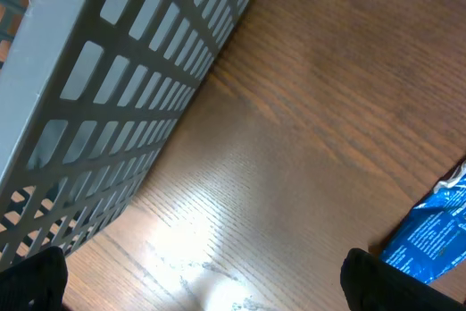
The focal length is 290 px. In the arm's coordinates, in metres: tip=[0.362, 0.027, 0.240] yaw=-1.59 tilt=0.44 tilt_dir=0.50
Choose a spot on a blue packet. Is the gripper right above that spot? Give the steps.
Blue packet: at (441, 235)
Where the gripper would land: (250, 175)
Error right in the image ≈ 0.184 m
Error up in the image ≈ -0.046 m
Image right, in the arm's axes = (cos(yaw), sin(yaw)) = (cos(-1.59), sin(-1.59)) = (-0.019, -1.000)
Image up, in the arm's axes = (-sin(yaw), cos(yaw)) = (1.000, -0.019)
Move = error right · image right + error up · image up = 0.184 · (-0.019, -1.000) + (-0.046) · (1.000, -0.019) = (-0.049, -0.183) m
Goal = tip + move = (0.362, 0.027) + (-0.049, -0.183) = (0.313, -0.156) m
Distance to move = √((-0.049)² + (-0.183)²) = 0.189 m
Lined up (within 0.02 m)? 0.189 ≥ 0.02, so no
